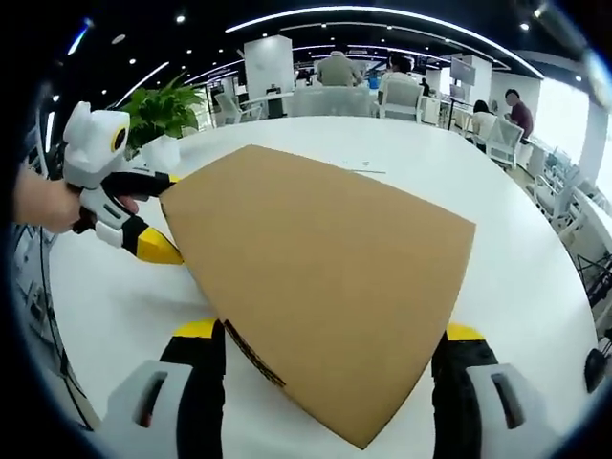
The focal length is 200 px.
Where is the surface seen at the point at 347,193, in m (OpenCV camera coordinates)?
(0.020, -0.030, 0.147)

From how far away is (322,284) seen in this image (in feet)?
0.311

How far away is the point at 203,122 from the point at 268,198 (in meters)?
6.197

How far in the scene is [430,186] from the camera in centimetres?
34.0

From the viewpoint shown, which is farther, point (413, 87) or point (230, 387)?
point (413, 87)

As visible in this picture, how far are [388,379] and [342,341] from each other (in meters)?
0.026

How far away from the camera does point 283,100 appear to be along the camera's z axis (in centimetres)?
415.1

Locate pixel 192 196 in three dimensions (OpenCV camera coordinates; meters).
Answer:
(-0.130, -0.038, 0.171)

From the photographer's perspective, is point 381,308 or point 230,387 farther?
point 230,387

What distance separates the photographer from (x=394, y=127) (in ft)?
2.190

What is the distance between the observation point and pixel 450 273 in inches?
3.59

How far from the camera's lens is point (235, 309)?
0.286 feet

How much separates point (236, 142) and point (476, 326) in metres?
0.792

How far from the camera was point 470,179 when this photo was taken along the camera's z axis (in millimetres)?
371

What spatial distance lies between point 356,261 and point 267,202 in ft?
0.271

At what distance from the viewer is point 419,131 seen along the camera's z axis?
655 mm

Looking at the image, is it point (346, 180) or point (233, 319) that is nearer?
point (233, 319)
